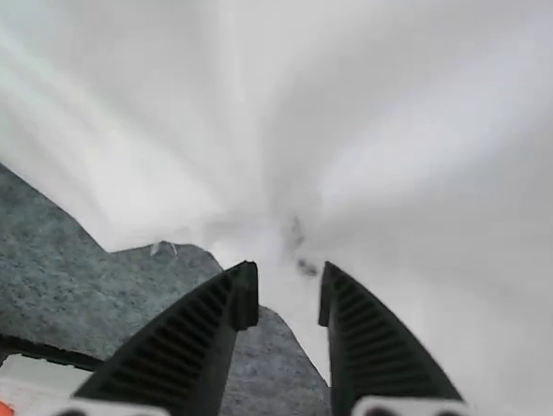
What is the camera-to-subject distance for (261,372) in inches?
8.07

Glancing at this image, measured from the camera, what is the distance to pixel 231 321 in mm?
113

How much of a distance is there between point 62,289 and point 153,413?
14.2 cm

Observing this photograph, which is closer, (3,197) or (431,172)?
(431,172)

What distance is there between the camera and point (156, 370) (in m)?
0.087

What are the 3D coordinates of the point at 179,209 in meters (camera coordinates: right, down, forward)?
(-0.034, 0.001, 0.149)

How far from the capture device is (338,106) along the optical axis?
117 mm

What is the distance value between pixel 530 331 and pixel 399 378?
0.332 ft

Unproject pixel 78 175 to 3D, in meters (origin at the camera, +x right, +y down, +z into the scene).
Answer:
(-0.067, -0.011, 0.146)

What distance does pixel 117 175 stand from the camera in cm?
14.5

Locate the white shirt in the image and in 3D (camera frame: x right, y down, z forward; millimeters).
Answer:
(353, 103), at (21, -29, 116)

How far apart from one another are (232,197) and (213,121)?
28 millimetres

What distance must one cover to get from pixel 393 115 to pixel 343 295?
0.168 ft

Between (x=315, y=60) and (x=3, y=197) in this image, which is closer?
(x=315, y=60)

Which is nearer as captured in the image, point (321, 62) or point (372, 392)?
point (372, 392)

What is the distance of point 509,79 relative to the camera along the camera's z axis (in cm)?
10.3

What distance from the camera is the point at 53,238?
0.172 metres

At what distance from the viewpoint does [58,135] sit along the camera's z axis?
13.7cm
